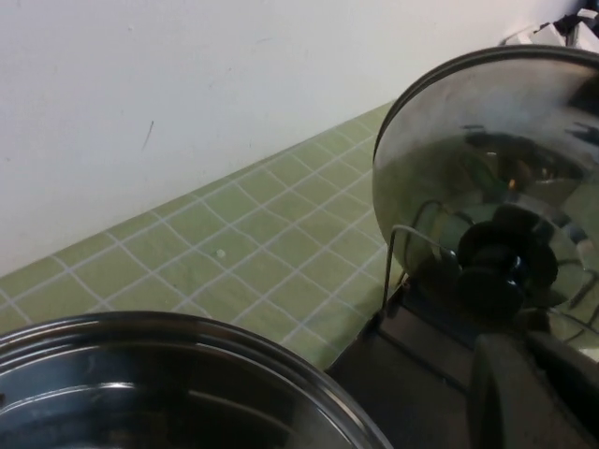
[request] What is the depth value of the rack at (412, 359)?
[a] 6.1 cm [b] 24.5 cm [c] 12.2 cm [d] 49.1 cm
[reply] d
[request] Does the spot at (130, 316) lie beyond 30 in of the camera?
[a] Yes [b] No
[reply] b
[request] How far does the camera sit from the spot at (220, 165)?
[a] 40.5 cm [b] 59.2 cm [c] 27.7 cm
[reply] b
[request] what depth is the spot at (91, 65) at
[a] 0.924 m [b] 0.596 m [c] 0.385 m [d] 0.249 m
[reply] c
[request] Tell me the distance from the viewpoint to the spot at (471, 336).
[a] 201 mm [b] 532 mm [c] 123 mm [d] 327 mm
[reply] b
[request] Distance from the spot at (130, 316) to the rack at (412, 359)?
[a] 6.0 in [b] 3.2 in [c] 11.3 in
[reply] c
